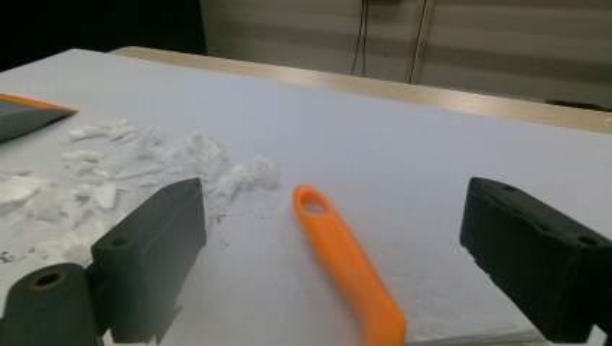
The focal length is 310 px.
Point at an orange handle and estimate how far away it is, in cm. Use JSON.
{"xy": [334, 242], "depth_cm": 18.2}
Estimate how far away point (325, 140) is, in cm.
28.8
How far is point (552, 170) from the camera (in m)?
0.25
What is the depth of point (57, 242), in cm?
20.0
